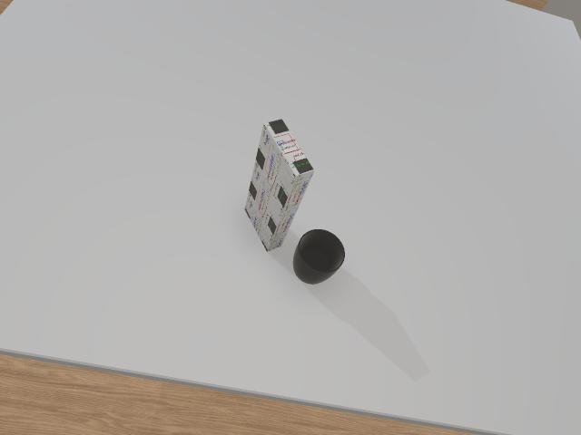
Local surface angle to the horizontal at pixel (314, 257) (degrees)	0°
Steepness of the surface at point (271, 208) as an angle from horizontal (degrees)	90°
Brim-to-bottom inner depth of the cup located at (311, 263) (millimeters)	42 millimeters
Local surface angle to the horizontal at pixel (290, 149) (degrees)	0°
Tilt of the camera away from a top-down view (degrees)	32°
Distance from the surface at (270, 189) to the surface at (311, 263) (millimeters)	122 millimeters
